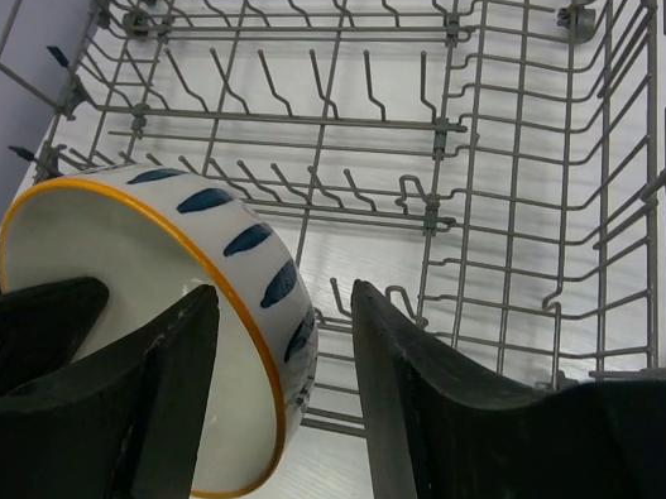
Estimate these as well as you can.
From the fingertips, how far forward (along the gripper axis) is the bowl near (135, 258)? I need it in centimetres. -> 3.2 centimetres
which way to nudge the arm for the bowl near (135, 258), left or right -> Left
